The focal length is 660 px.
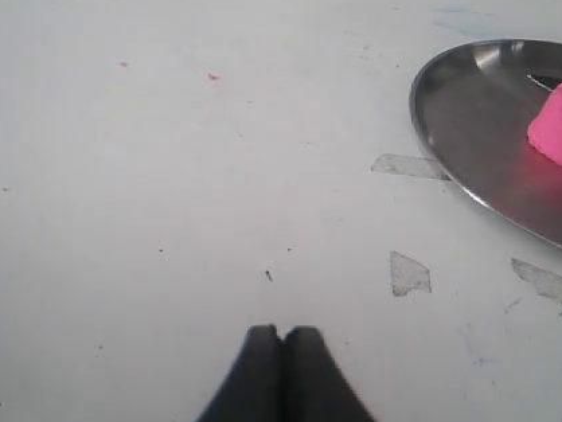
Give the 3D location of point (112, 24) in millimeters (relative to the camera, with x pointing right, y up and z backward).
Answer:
(-127, 140, -497)

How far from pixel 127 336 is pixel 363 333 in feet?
0.335

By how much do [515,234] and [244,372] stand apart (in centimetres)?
30.1

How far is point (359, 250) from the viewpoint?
0.337 m

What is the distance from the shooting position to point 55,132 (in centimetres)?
38.0

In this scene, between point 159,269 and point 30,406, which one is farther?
point 159,269

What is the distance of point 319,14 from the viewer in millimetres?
558

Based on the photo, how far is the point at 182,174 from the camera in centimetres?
36.6

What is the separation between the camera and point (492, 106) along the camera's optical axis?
18.37 inches

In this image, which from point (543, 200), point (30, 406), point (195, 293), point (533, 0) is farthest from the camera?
point (533, 0)

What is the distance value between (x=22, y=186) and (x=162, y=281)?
0.319ft

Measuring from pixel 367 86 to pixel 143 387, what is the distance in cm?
29.1

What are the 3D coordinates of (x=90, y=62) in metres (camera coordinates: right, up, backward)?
(-0.129, 0.101, -0.447)

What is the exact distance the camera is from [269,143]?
0.402 metres

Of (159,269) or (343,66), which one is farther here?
(343,66)

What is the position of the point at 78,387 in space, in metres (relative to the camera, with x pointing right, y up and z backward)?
(-0.077, -0.067, -0.254)

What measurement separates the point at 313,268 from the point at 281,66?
0.206 m

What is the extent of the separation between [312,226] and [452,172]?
3.90 inches

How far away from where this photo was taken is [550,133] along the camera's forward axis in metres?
0.426

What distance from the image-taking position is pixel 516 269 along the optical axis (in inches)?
13.54

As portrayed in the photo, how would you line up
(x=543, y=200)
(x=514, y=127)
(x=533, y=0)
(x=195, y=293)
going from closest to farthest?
(x=195, y=293) < (x=543, y=200) < (x=514, y=127) < (x=533, y=0)

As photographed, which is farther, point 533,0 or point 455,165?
point 533,0

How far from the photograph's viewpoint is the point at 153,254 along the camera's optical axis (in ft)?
1.033
